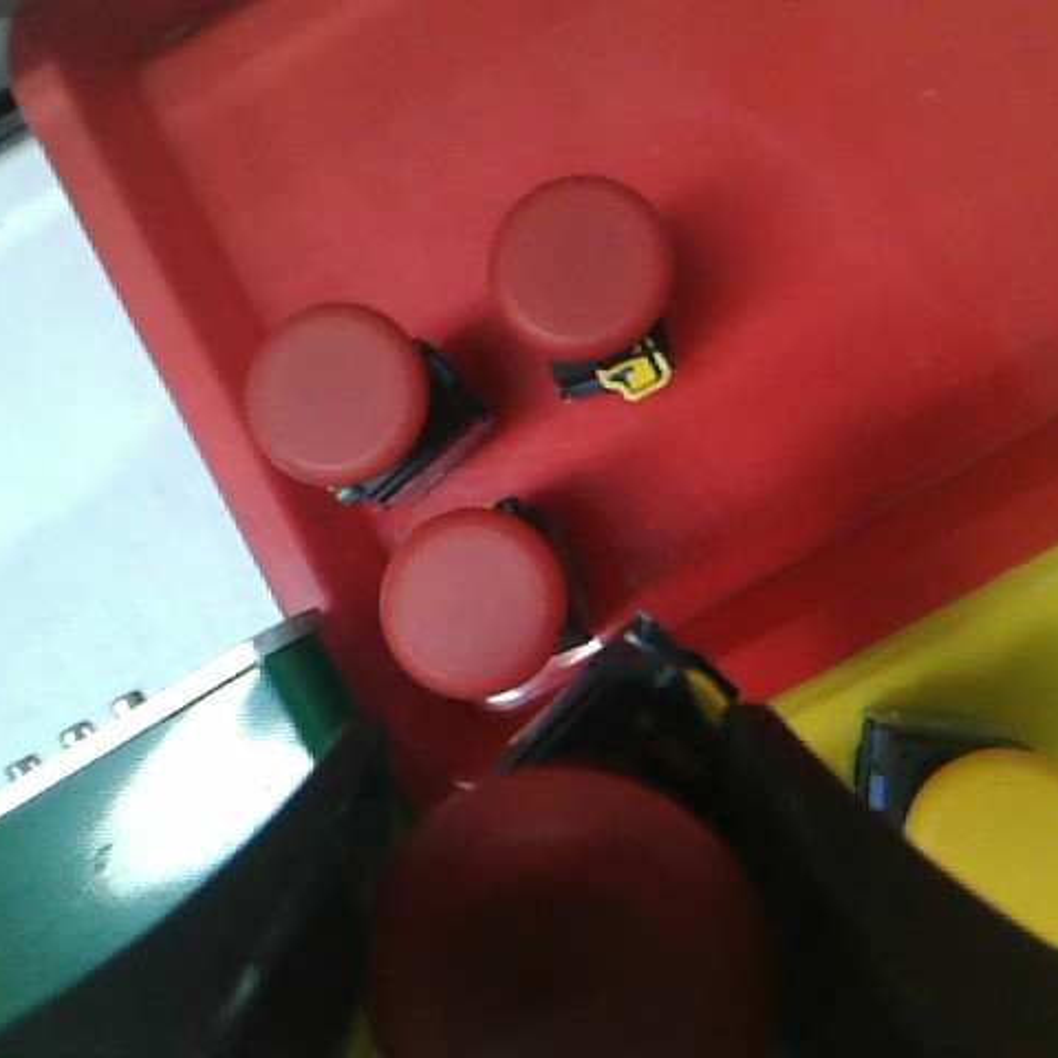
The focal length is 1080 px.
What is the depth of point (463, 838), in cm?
9.0
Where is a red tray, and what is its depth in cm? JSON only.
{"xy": [962, 318], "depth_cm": 28.4}
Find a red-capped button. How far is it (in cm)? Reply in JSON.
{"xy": [340, 391], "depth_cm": 22.4}
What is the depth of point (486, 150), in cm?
30.0
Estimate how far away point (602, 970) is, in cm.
8.3
